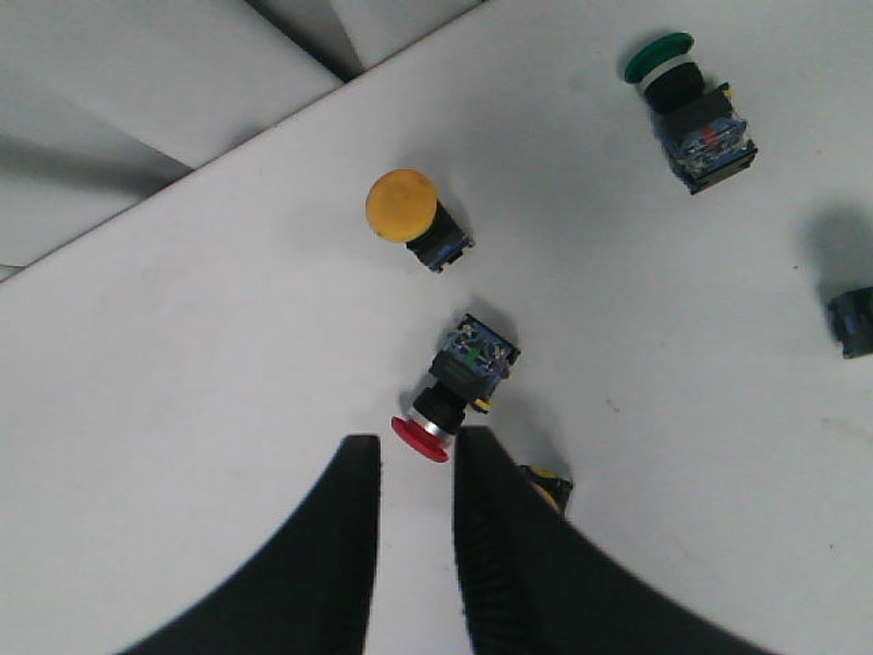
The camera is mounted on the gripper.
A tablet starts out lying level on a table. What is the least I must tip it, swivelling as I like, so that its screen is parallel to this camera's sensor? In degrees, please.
20
